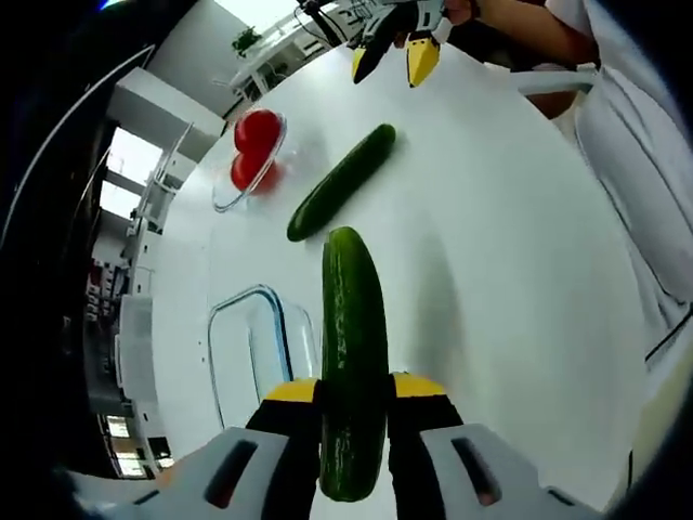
Q: camera to the spot at pixel (513, 168) distance pls
Give it in meters.
A: 0.156 m.
Q: How far is the spot at pixel (285, 365) from me, looking through this camera? Give it in meters.
A: 0.155 m.
Q: Tell me how far into the scene the spot at pixel (515, 234) sits, measured from the camera. Give it in meters.
A: 0.147 m.
Q: What distance is the spot at pixel (365, 160) from the camera at? Give it in meters.
A: 0.216 m.
Q: From the camera, how far is the spot at pixel (209, 416)? Give it in meters.
A: 0.293 m.
